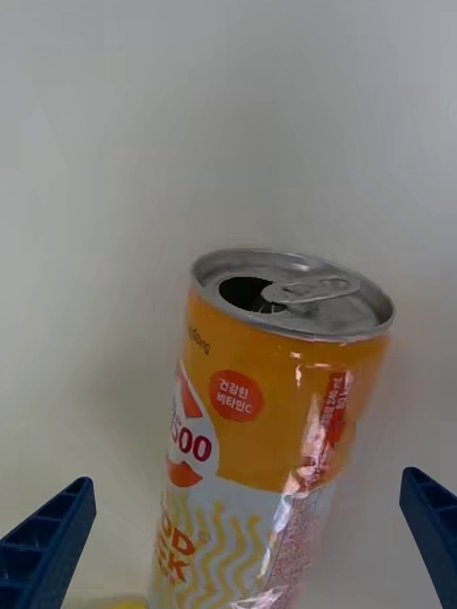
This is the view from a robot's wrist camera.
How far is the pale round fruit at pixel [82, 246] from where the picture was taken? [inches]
The camera can't see the pale round fruit from here.
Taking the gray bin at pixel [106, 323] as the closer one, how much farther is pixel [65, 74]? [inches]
I'd need a view that shows the gray bin, and this one doesn't.
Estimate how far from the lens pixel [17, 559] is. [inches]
4.5 in
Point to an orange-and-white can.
[263, 458]
